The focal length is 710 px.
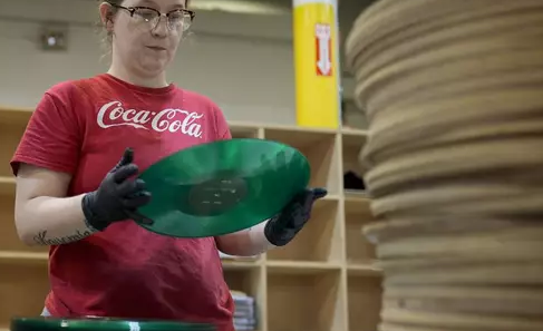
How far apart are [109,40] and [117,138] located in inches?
13.1

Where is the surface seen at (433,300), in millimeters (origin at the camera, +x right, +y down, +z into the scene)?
(100, 84, 444)

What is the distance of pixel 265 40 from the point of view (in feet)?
15.5

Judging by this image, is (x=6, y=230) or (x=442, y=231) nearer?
(x=442, y=231)

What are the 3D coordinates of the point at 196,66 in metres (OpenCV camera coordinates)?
(-0.47, -0.63, 4.50)

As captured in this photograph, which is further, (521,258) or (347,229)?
(347,229)

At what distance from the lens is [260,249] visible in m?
1.38

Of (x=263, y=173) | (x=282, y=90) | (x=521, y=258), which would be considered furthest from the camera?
(x=282, y=90)

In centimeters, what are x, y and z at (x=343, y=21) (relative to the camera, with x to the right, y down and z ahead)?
(50, -99, 492)

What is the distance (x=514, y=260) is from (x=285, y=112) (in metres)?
4.28

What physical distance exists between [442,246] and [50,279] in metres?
0.99

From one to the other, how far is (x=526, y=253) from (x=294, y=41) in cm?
320

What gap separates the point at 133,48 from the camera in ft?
4.45

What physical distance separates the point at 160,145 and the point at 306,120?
2275 millimetres

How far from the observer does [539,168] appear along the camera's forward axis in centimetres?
41

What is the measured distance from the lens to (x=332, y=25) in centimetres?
348

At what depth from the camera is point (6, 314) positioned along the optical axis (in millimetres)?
3332

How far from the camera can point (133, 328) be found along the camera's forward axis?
2.48 ft

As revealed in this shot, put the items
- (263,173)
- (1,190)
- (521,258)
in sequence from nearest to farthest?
(521,258) → (263,173) → (1,190)

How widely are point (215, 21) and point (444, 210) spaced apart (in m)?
4.29

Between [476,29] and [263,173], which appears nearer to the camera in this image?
[476,29]

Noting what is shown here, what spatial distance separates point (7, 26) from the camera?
417 cm

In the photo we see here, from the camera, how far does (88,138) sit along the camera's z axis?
1.25 metres
